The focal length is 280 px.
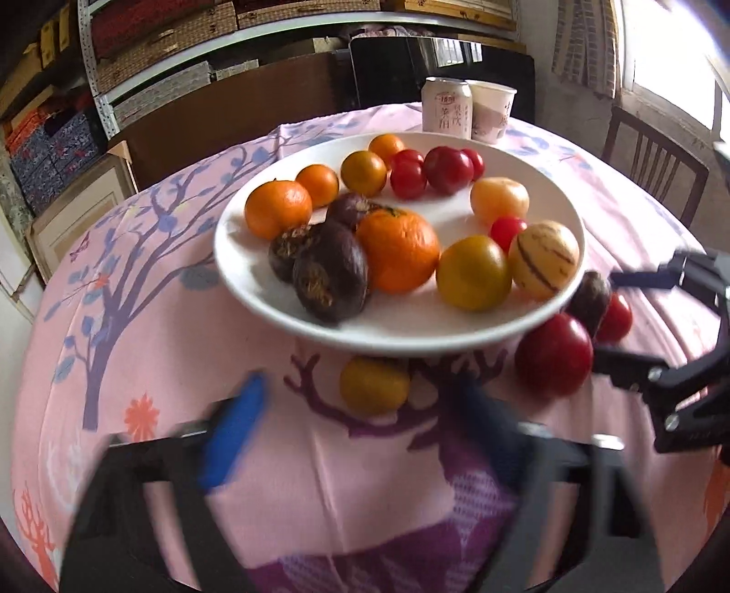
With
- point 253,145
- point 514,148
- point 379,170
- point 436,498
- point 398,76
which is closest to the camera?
point 436,498

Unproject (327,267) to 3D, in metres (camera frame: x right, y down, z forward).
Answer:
(-0.014, -0.014, 0.118)

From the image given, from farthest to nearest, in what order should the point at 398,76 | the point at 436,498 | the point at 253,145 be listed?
the point at 398,76 → the point at 253,145 → the point at 436,498

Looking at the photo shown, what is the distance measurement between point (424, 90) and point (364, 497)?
38.3cm

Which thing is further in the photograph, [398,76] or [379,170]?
[398,76]

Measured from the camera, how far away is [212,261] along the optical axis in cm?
19.5

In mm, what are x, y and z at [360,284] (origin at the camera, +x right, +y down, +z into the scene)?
(0, -7, 119)

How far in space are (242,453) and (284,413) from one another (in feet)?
0.10

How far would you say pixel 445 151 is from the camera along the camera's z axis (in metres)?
0.19

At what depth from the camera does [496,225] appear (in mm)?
149

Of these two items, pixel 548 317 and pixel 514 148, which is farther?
pixel 514 148

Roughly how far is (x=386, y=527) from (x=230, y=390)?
99 millimetres

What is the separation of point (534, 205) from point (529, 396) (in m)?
0.15

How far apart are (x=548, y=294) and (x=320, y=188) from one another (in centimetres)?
16.7

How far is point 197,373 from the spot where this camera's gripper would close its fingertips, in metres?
0.09

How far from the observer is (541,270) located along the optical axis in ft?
0.35

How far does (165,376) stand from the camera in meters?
0.13

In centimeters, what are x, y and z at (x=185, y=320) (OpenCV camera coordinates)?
(-11.7, 1.4, 16.0)

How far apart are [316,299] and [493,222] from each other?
0.12m

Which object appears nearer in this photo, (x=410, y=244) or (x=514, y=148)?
(x=410, y=244)

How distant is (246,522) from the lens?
3.39 inches

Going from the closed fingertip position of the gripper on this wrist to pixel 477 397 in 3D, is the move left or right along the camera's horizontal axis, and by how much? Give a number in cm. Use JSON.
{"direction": "right", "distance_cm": 4.1}

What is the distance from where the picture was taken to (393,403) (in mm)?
102

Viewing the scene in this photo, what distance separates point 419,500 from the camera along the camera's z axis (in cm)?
9.0

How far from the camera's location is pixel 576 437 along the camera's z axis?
0.303 ft

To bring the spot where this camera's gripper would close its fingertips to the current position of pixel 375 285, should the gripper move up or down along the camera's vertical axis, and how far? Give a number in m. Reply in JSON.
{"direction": "up", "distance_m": 0.042}

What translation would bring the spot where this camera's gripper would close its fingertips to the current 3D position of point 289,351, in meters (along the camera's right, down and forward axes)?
(-0.037, -0.009, 0.009)
